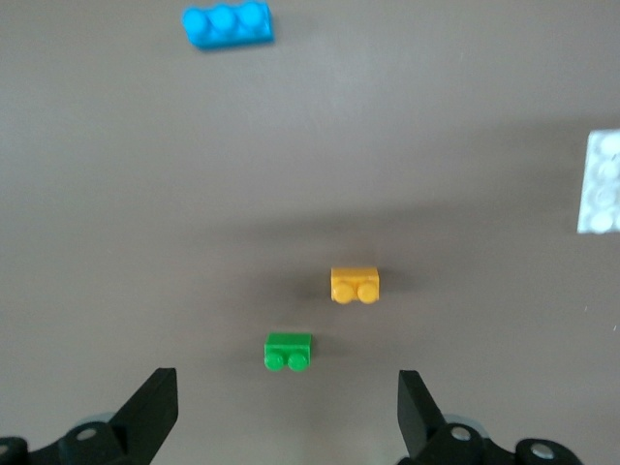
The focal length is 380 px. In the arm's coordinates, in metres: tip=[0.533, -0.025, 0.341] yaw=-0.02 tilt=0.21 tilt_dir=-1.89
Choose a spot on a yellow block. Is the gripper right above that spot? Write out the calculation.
Yellow block: pixel (352, 283)
Where the gripper would land: (320, 208)
Gap right in the picture ≈ 0.042 m
Gap up in the picture ≈ -0.093 m
Picture right, in the arm's axes = (cos(yaw), sin(yaw)) = (cos(-0.02), sin(-0.02)) = (1.000, -0.020)
Picture up, in the arm's axes = (-sin(yaw), cos(yaw)) = (0.020, 1.000)
Move = gap right · picture right + gap up · picture up = 0.042 · (1.000, -0.020) + (-0.093) · (0.020, 1.000) = (0.040, -0.094) m
New position = tip + move = (0.533, -0.025) + (0.040, -0.094) = (0.573, -0.119) m
Length of the move = √(0.040² + (-0.094)²) = 0.102 m
Lined up (within 0.02 m)? 0.102 ≥ 0.02, so no
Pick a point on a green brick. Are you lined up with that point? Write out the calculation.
Green brick: pixel (285, 348)
Where the gripper would land: (320, 208)
Gap right in the picture ≈ -0.049 m
Gap up in the picture ≈ -0.184 m
Picture right, in the arm's axes = (cos(yaw), sin(yaw)) = (cos(-0.02), sin(-0.02)) = (1.000, -0.020)
Picture up, in the arm's axes = (-sin(yaw), cos(yaw)) = (0.020, 1.000)
Move = gap right · picture right + gap up · picture up = -0.049 · (1.000, -0.020) + (-0.184) · (0.020, 1.000) = (-0.053, -0.183) m
New position = tip + move = (0.533, -0.025) + (-0.053, -0.183) = (0.480, -0.208) m
Length of the move = √((-0.053)² + (-0.183)²) = 0.191 m
Lined up (within 0.02 m)? 0.191 ≥ 0.02, so no
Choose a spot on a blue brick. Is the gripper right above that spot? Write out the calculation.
Blue brick: pixel (220, 26)
Where the gripper would land: (320, 208)
Gap right in the picture ≈ -0.102 m
Gap up in the picture ≈ 0.213 m
Picture right, in the arm's axes = (cos(yaw), sin(yaw)) = (cos(-0.02), sin(-0.02)) = (1.000, -0.020)
Picture up, in the arm's axes = (-sin(yaw), cos(yaw)) = (0.020, 1.000)
Move = gap right · picture right + gap up · picture up = -0.102 · (1.000, -0.020) + 0.213 · (0.020, 1.000) = (-0.098, 0.215) m
New position = tip + move = (0.533, -0.025) + (-0.098, 0.215) = (0.435, 0.190) m
Length of the move = √((-0.098)² + 0.215²) = 0.236 m
Lined up (within 0.02 m)? 0.236 ≥ 0.02, so no
